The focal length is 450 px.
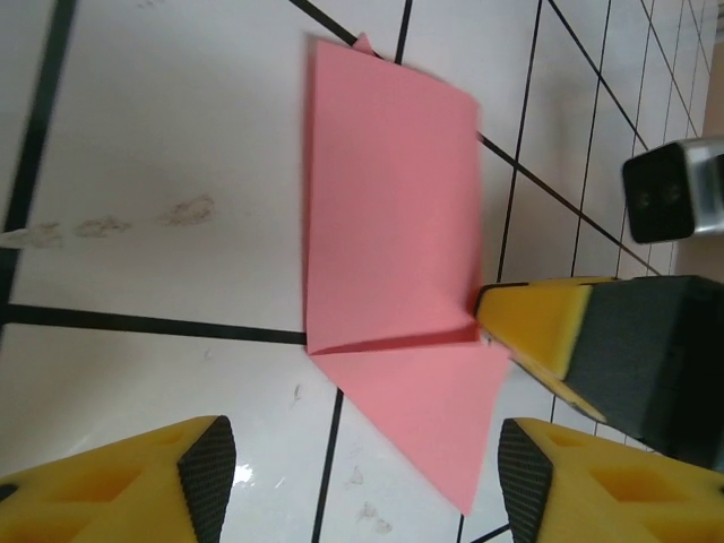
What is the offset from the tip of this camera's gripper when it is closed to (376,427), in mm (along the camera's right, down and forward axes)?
(5, 25, 78)

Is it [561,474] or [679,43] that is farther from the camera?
[679,43]

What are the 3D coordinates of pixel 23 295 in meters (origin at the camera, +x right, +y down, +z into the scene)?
(-0.069, 0.004, 0.091)

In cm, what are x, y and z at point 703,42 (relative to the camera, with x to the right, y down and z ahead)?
(42.7, -28.9, 55.3)

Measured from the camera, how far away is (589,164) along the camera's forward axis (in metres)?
0.311

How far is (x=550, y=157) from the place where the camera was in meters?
0.263

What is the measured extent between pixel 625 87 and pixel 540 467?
1.247 feet

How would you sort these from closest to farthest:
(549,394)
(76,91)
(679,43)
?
1. (76,91)
2. (549,394)
3. (679,43)

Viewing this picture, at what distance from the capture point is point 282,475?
142 mm

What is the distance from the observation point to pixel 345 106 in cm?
14.6

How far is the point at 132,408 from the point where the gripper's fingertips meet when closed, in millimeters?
58

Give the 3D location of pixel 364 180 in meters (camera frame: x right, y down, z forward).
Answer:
(0.002, -0.032, 0.153)

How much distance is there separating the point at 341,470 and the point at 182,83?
5.24 inches

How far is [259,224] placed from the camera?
129 mm

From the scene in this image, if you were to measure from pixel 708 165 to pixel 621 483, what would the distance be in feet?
0.531

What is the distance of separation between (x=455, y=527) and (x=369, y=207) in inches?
6.57

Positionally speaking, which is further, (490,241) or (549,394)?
(549,394)

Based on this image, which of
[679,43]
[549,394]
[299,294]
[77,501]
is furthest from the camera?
[679,43]

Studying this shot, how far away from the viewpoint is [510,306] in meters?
0.171

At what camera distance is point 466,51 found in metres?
0.195

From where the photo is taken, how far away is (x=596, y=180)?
1.058 feet

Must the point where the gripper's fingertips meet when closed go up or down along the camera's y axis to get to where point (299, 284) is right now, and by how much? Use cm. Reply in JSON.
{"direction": "up", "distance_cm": 3.1}

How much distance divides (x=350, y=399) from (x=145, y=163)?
0.333 ft

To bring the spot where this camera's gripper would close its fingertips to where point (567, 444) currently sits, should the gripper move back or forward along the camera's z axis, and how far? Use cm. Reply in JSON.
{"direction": "back", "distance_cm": 1.7}

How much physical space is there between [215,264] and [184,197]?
0.019 m

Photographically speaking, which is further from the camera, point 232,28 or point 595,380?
point 595,380

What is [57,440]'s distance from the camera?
0.097 metres
